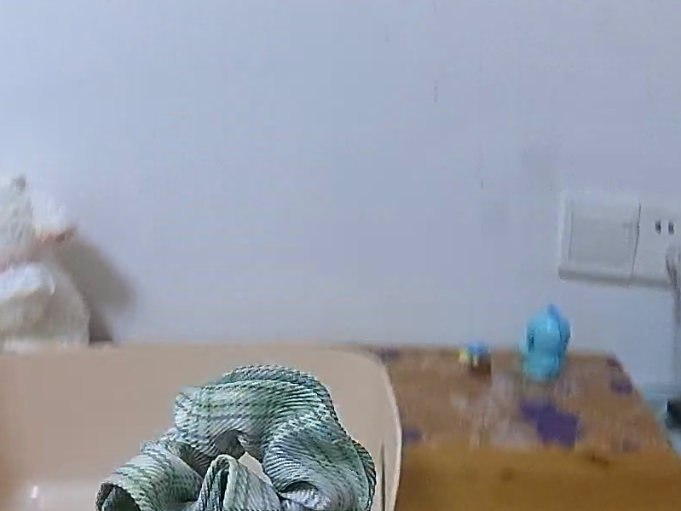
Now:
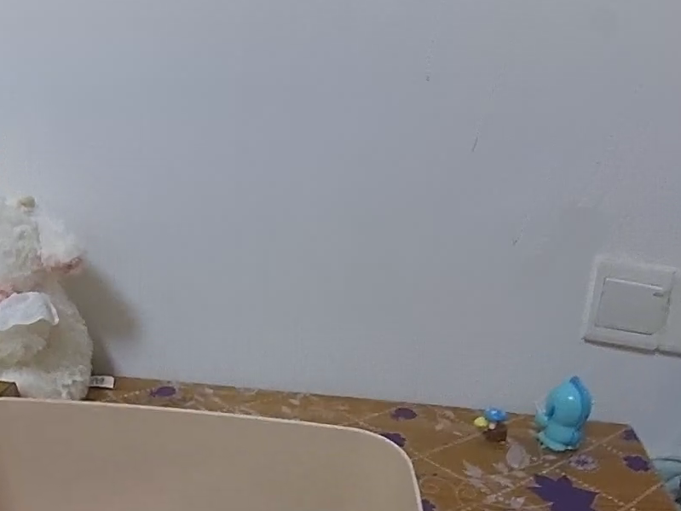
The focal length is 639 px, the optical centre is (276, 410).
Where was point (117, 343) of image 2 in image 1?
[113, 310]
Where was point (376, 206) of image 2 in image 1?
[347, 159]
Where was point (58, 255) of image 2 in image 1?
[51, 227]
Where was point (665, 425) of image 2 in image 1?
[646, 352]
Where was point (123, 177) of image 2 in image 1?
[107, 153]
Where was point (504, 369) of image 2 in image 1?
[484, 307]
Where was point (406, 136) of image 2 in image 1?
[370, 92]
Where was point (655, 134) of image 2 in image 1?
[610, 72]
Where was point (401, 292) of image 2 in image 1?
[378, 239]
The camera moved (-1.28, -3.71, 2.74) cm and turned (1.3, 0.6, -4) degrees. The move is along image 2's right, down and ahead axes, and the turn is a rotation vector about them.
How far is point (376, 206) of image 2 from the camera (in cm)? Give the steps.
Match in image 1: (347, 159)
Lens distortion: too large to triangulate
Estimated depth ≈ 56.5 cm
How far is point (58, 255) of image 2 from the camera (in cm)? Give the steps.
Match in image 1: (51, 227)
Lens distortion: too large to triangulate
Estimated depth ≈ 54.1 cm
